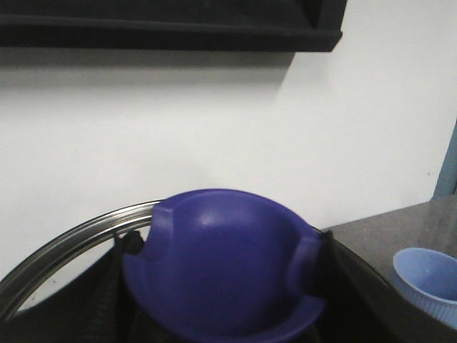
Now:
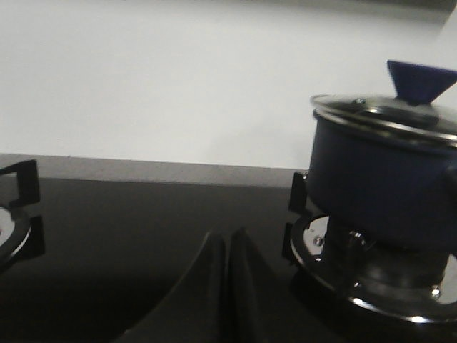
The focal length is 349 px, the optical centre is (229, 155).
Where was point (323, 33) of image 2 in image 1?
[134, 118]
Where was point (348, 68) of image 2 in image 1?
[179, 153]
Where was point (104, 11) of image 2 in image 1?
out of view
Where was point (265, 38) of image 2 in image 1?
[45, 138]
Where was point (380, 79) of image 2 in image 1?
[221, 157]
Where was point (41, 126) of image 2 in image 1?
out of view
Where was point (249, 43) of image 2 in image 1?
[20, 149]
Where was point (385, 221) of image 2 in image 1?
out of view
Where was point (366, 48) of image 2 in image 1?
[196, 126]
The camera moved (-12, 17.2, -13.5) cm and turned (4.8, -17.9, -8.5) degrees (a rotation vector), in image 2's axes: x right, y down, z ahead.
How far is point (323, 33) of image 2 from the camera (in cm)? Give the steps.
Match in image 1: (134, 118)
Lens distortion: small
With the camera's turn undone = (134, 118) rotated by (-4.8, 17.9, 8.5) degrees = (249, 143)
Parallax in y = 143 - 33 = 110 px
Pixels from centre = 143 - 155 = -12 px
Depth = (focal length * move down - pixels from centre * move ahead) / parallax = (349 * 17.2 - (-12) * (-13.5)) / 110 = (6002.8 - 162) / 110 = 5840.8 / 110 = 53.1 cm
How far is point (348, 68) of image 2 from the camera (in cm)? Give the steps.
Match in image 1: (179, 153)
Lens distortion: small
With the camera's turn undone = (179, 153) rotated by (-4.8, 17.9, 8.5) degrees = (287, 183)
Parallax in y = 183 - 68 = 115 px
Pixels from centre = 183 - 155 = 28 px
Depth = (focal length * move down - pixels from centre * move ahead) / parallax = (349 * 17.2 - 28 * (-13.5)) / 115 = (6002.8 - (-378)) / 115 = 6380.8 / 115 = 55.5 cm
